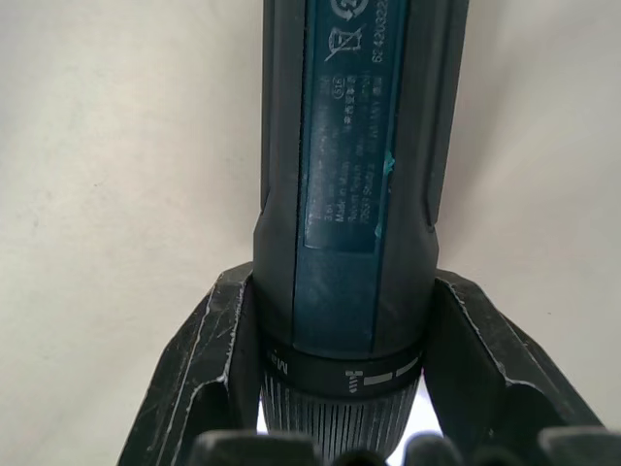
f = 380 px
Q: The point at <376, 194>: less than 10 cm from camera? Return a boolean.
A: True
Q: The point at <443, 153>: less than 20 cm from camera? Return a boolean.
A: True
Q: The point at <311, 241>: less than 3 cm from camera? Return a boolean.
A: False
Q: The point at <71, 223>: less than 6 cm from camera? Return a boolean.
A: False
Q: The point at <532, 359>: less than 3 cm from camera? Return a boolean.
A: False
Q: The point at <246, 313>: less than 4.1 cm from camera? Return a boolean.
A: False
